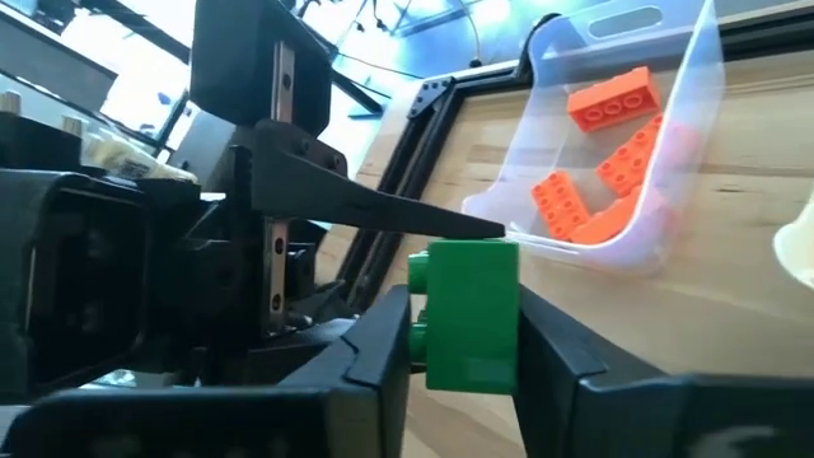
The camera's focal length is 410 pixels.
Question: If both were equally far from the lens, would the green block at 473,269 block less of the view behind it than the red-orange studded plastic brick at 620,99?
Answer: yes

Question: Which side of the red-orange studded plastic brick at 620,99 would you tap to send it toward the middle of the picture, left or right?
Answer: right

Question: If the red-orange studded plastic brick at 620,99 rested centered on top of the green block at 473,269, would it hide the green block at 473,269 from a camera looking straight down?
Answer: yes

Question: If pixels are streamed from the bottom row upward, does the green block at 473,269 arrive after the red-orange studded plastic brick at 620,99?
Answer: no

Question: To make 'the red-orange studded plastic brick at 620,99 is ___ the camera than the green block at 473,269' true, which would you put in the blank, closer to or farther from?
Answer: farther from

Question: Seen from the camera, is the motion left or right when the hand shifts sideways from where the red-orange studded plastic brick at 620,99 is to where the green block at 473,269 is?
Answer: left

